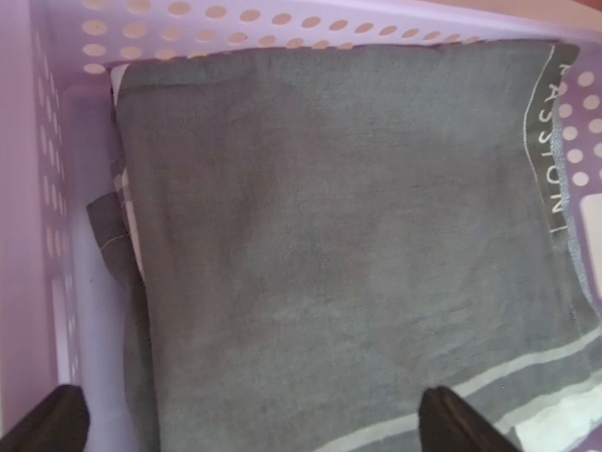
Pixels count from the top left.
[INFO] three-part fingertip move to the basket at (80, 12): 6.1 cm to the left, 8.0 cm up, 8.8 cm forward.
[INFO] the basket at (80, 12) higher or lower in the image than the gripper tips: Higher.
